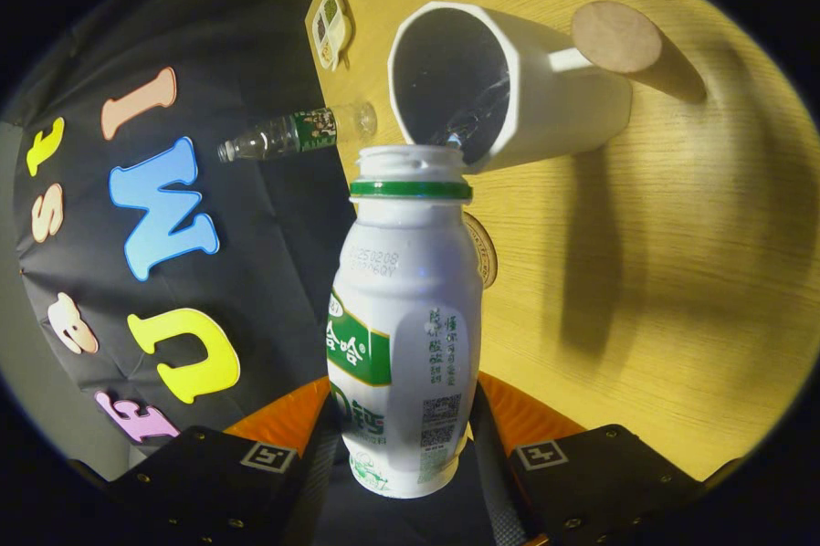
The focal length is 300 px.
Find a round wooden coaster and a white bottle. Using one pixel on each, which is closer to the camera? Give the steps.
Round wooden coaster: pixel (488, 264), depth ≈ 27.2 cm
White bottle: pixel (407, 285), depth ≈ 8.1 cm
Depths: 8.1 < 27.2
Closer to the camera: white bottle
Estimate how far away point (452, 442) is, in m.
0.10
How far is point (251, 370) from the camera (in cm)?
63.5
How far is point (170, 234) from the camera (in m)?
0.55
